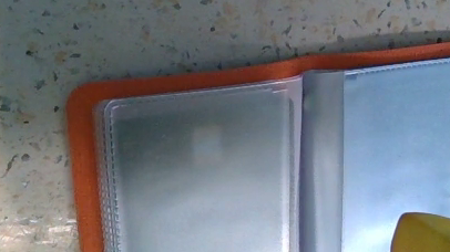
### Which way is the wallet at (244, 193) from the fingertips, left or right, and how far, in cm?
right by 2.0 cm

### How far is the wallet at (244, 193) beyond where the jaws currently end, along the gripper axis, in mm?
around 32 mm

